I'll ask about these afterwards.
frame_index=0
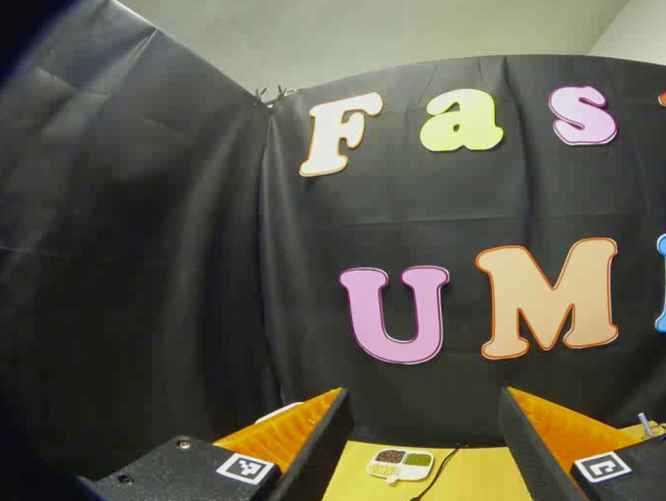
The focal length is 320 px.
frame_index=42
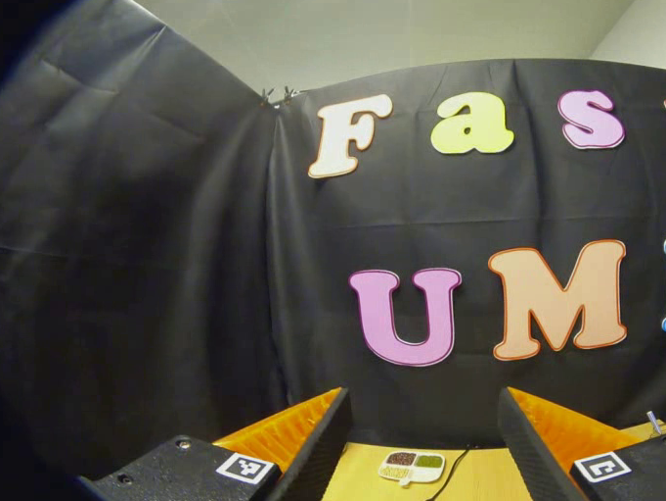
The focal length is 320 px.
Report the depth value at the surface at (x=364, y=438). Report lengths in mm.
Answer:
~782 mm.
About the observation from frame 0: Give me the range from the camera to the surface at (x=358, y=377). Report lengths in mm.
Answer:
~813 mm.
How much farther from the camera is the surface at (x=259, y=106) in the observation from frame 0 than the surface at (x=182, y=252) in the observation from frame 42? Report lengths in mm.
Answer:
387 mm.
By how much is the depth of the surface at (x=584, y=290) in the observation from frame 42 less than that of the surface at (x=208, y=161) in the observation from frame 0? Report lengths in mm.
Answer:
333 mm.
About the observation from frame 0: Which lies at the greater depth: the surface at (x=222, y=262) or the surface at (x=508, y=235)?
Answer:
The surface at (x=222, y=262).
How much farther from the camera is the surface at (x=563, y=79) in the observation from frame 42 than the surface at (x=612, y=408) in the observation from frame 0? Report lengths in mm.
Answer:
165 mm.
